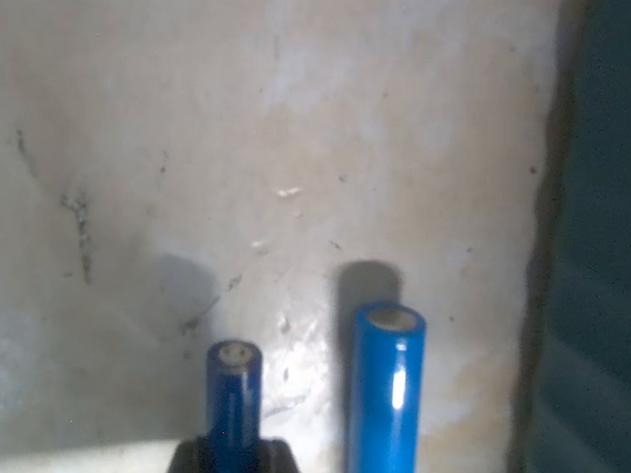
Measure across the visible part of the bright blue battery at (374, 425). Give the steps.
Actual span ≈ 1.3 cm
Edge pixels: (349, 424), (416, 429)
Span in the image = √((416 − 349)² + (429 − 424)²) = 67 px
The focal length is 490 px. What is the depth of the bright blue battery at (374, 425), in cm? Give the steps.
Distance from the camera = focal length × actual span ÷ span in the image = 490 × 1.3 ÷ 67 = 9.5 cm
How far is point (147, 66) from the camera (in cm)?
8.6
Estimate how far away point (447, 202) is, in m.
0.102
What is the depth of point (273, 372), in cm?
10.4
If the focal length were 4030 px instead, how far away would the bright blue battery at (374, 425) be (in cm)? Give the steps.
Distance from the camera = focal length × actual span ÷ span in the image = 4030 × 1.3 ÷ 67 = 78.2 cm
